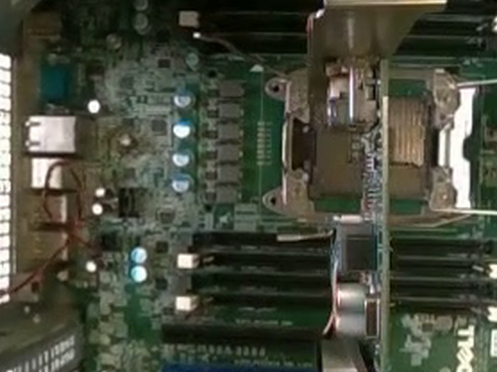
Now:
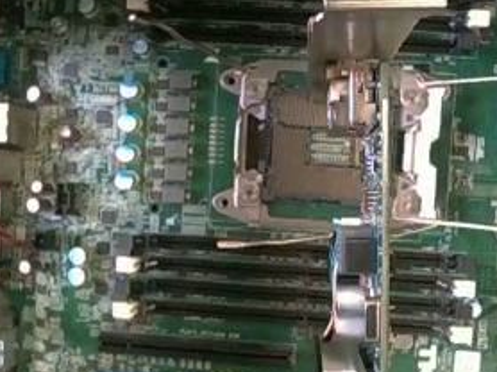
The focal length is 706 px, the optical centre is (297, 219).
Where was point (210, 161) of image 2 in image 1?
[258, 163]
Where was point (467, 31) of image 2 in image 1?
[494, 35]
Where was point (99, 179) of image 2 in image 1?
[156, 183]
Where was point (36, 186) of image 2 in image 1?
[100, 192]
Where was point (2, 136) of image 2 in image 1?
[70, 147]
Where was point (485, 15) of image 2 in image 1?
out of view
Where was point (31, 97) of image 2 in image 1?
[92, 109]
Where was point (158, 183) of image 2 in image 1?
[211, 184]
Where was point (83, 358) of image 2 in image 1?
[146, 349]
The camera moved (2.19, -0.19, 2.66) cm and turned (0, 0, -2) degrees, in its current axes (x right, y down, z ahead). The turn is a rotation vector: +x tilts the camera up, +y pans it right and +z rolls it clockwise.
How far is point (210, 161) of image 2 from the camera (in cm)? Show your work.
Same point in image 1: (258, 163)
Lens distortion: small
Without the rotation = (258, 163) rotated by (0, 0, 2) degrees = (260, 162)
Parallax in x = 260 − 210 = 50 px
Pixels from centre = 260 − 297 = -37 px
Depth = (focal length × move right − pixels from centre × move ahead) / parallax = (706 × 2.19 − (-37) × 2.66) / 50 = (1546.14 − (-98.42)) / 50 = 1644.56 / 50 = 32.9 cm
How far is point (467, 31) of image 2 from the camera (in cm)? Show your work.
Same point in image 1: (494, 35)
Lens distortion: small
Without the rotation = (494, 35) rotated by (0, 0, 2) degrees = (500, 42)
Parallax in x = 500 − 467 = 33 px
Pixels from centre = 500 − 297 = 203 px
Depth = (focal length × move right − pixels from centre × move ahead) / parallax = (706 × 2.19 − 203 × 2.66) / 33 = (1546.14 − 539.98) / 33 = 1006.16 / 33 = 30.5 cm
